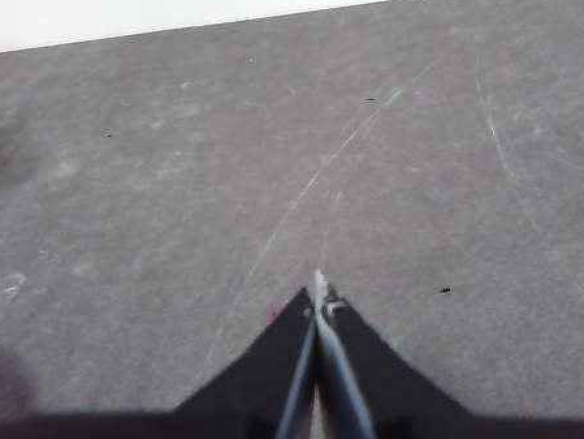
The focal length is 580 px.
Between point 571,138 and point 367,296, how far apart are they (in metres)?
0.21

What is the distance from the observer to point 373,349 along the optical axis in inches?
3.87

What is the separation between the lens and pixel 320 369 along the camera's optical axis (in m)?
0.12

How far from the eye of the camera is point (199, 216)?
0.39 meters

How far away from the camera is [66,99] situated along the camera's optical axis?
0.59 meters

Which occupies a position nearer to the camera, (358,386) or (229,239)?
(358,386)

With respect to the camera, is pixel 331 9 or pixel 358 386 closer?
pixel 358 386

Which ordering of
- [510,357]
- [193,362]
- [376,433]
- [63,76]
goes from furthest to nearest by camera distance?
[63,76] → [193,362] → [510,357] → [376,433]

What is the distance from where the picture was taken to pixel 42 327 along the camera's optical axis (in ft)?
1.05

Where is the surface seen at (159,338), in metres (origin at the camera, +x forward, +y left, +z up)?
(0.304, 0.067, -0.060)

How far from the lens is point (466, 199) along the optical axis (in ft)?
1.20

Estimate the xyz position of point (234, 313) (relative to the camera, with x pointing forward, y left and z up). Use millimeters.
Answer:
(311, 30, -49)

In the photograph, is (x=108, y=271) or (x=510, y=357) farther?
(x=108, y=271)

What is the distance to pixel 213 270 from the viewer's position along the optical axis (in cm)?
34.3

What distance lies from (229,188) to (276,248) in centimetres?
8.1

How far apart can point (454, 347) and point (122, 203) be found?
0.812 feet

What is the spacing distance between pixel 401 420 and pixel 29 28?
796 millimetres

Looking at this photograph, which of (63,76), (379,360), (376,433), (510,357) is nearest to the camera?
(376,433)

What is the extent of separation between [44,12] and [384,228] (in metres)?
0.58

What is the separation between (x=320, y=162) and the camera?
427mm

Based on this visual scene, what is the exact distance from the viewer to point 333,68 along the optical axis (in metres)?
0.57

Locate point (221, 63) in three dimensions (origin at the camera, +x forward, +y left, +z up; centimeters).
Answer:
(61.9, 7.5, 16.6)

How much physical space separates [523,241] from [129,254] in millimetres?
233
